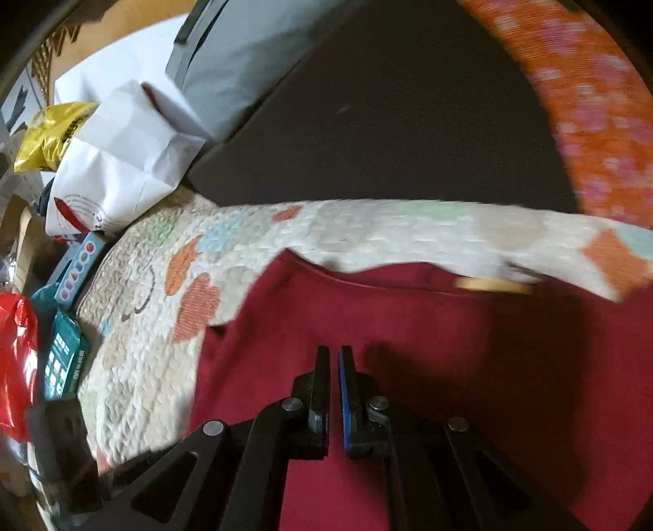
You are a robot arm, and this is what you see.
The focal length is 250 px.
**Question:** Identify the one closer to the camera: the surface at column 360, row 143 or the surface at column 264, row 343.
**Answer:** The surface at column 264, row 343.

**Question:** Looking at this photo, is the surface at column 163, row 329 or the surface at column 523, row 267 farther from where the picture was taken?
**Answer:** The surface at column 163, row 329.

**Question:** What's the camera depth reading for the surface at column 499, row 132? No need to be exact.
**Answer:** 6 inches.

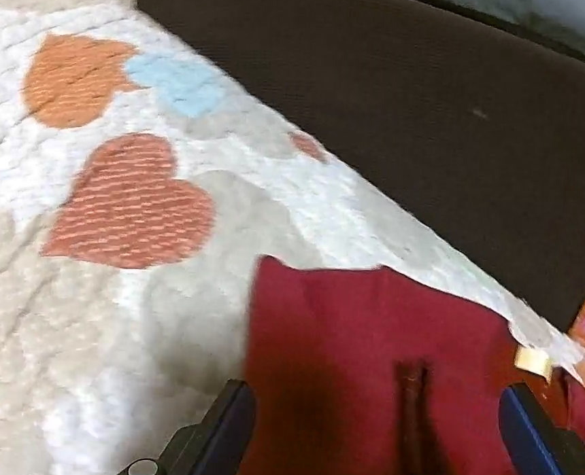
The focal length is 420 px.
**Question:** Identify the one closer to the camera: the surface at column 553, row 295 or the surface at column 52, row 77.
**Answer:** The surface at column 52, row 77.

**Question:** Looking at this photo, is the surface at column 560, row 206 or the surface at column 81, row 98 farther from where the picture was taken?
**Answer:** The surface at column 560, row 206.

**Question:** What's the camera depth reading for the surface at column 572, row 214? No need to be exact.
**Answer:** 13 inches.

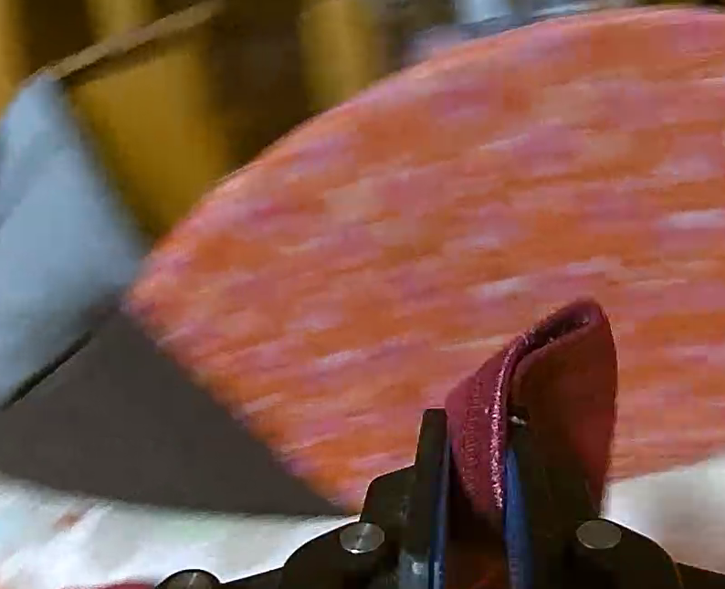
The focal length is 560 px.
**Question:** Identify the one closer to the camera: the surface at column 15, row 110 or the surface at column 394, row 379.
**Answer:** The surface at column 394, row 379.

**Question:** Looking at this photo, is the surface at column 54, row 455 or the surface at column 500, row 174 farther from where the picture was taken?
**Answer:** The surface at column 54, row 455.

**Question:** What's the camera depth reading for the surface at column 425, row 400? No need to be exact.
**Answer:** 18 inches.

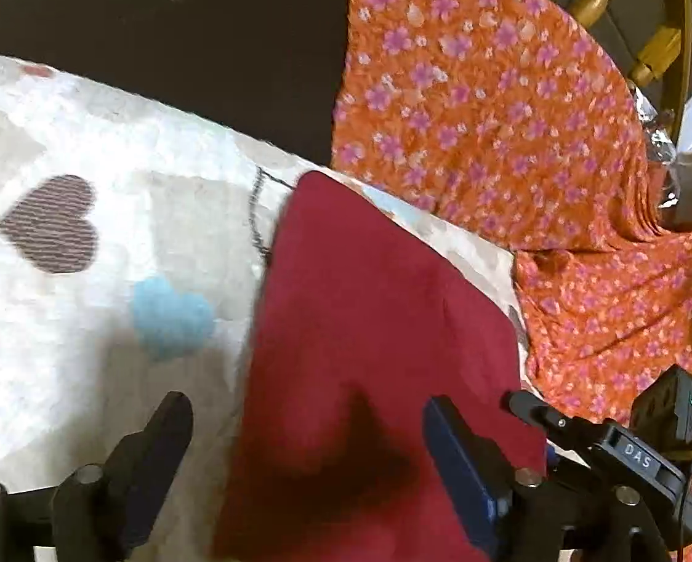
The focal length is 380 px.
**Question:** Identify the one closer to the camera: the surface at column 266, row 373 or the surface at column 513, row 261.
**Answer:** The surface at column 266, row 373.

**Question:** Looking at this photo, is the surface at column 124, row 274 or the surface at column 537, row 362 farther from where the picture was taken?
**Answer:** The surface at column 537, row 362.

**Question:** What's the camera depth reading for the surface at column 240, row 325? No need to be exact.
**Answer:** 9 inches.

